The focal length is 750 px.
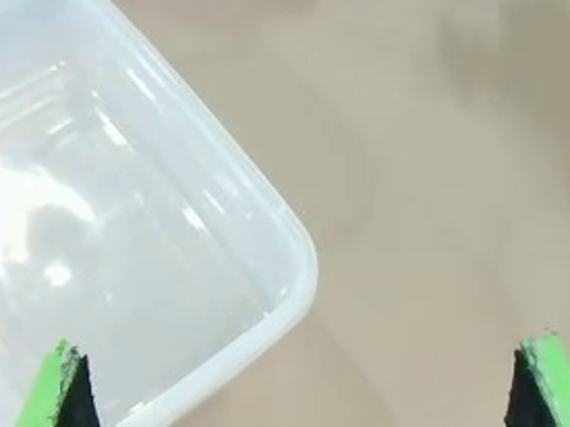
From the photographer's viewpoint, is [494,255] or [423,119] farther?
[423,119]

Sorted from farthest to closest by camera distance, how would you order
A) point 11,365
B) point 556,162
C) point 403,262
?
point 556,162 > point 403,262 > point 11,365

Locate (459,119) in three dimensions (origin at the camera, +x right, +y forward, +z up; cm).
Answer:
(14.0, 59.2, 7.5)

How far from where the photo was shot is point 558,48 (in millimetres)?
629

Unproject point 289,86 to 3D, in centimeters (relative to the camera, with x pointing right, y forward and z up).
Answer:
(0.3, 60.1, 10.3)

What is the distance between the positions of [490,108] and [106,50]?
12.12 inches

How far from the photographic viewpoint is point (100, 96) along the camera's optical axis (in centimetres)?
57.2

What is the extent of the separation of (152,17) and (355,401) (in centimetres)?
36.5

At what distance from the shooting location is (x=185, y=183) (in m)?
0.539

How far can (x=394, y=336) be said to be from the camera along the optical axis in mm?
508

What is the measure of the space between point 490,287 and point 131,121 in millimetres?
289

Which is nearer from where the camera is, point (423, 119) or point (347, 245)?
point (347, 245)

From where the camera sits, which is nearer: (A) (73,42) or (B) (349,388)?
(B) (349,388)

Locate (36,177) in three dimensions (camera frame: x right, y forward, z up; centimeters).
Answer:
(-18.8, 54.9, 2.6)

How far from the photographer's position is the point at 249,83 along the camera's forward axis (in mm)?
600

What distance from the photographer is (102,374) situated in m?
0.484

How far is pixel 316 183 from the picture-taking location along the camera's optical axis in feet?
1.840

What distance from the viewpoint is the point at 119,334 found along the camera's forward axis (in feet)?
1.630

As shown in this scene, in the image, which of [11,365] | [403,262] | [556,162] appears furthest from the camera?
[556,162]

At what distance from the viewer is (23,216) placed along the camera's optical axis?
1.751 ft

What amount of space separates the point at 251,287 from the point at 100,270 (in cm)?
10.7

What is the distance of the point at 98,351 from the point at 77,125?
18.4cm

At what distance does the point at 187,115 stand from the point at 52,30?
0.565ft
